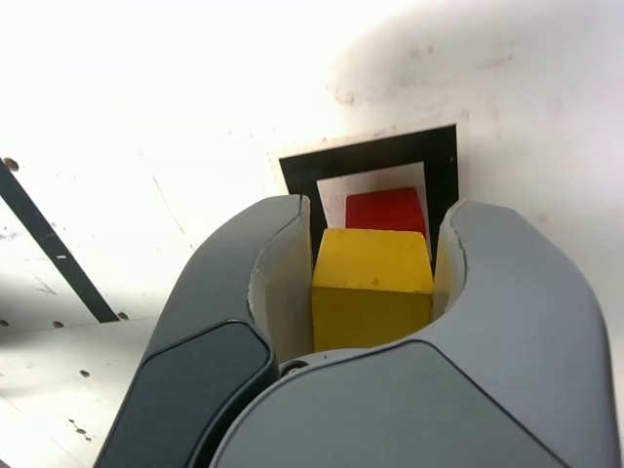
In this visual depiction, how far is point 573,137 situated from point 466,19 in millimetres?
85

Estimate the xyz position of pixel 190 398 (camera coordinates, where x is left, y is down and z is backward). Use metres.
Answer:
(0.019, 0.027, -0.061)

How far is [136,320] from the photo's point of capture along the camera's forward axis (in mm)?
307

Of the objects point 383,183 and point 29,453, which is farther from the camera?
point 29,453

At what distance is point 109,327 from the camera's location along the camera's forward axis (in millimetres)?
316

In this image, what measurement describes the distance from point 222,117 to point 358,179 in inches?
3.28

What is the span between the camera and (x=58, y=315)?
313 mm

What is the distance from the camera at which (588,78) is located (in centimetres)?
18.0

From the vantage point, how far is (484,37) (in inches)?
6.88

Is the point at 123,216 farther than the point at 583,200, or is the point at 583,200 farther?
the point at 123,216

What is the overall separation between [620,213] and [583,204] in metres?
0.02

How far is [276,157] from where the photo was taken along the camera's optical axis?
218mm

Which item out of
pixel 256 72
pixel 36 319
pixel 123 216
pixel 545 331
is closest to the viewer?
pixel 545 331

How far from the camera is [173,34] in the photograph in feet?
0.61

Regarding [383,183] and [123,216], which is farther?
[123,216]

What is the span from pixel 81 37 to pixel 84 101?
33 millimetres

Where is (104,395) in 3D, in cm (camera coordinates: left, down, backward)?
(20.4, 16.1, -37.7)

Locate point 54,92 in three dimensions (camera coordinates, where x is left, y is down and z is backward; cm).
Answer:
(14.1, -7.9, -20.8)

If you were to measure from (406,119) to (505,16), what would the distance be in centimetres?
6.1

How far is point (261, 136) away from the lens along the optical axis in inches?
8.32

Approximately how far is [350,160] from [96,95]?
0.474ft

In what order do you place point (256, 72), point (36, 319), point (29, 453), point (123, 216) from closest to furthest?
1. point (256, 72)
2. point (123, 216)
3. point (36, 319)
4. point (29, 453)

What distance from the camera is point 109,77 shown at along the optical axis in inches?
7.91
